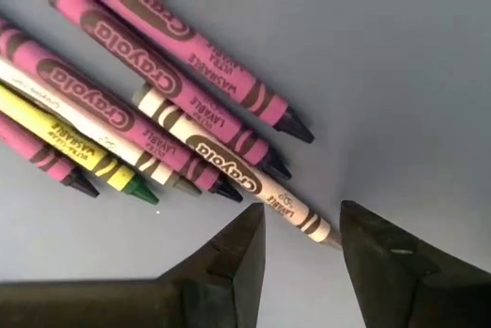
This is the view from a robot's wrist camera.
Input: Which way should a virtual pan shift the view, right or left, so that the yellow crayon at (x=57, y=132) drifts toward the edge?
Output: Right
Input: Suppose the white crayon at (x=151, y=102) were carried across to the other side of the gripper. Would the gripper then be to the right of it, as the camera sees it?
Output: No
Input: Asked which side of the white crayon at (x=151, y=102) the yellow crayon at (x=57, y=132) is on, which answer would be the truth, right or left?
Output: Left
